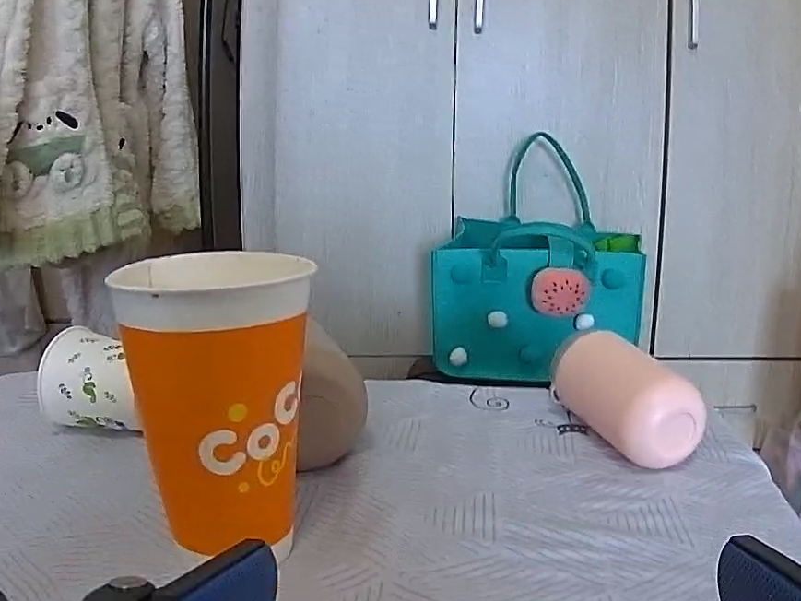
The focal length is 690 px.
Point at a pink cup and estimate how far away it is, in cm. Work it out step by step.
Pixel: (629, 406)
Endpoints: (601, 439), (654, 359)
Size in pixels = sqrt((654 - 601)^2 + (439 - 359)^2) = 96 px
Actual size ≈ 5.9 cm
Distance = focal length * actual size / size in pixels = 690 * 5.9 / 96 = 42.4 cm
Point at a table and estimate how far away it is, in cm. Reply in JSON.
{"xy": [541, 559], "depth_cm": 32.1}
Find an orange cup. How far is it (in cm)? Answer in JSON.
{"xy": [214, 406], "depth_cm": 25.6}
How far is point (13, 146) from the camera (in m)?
0.670
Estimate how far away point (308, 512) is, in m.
0.346
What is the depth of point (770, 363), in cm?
124.1
